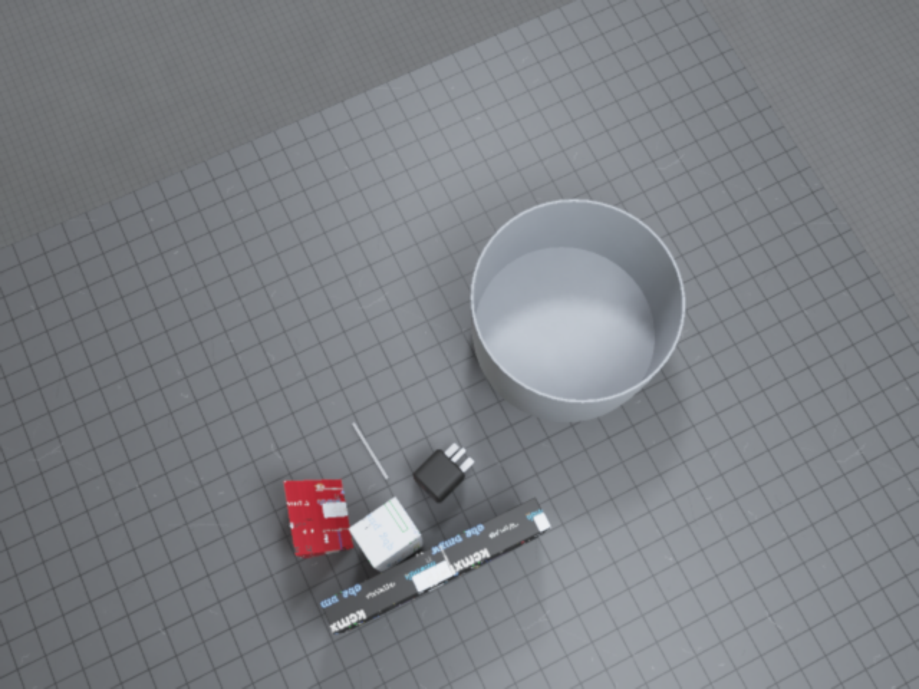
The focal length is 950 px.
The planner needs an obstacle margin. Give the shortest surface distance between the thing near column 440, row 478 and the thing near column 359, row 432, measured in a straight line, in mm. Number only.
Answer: 26
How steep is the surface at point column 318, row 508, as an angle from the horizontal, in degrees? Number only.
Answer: 50
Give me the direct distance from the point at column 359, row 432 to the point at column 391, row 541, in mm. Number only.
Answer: 183
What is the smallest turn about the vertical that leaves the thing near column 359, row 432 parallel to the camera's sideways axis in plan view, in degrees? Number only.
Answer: 58
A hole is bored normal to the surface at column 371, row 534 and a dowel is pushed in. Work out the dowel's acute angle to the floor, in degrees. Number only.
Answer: 90
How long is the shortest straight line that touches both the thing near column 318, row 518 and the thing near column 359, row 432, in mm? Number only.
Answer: 39
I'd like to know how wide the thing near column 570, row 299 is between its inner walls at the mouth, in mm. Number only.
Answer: 208
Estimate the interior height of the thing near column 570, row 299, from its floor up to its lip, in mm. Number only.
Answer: 116
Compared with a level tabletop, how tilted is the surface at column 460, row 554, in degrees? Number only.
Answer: 0
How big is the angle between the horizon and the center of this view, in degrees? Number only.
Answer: 74
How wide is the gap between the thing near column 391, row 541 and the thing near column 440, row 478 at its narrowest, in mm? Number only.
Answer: 32
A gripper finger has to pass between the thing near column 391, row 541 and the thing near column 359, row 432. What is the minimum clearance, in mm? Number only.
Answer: 38
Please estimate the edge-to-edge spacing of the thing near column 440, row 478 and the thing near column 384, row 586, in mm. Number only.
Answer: 44
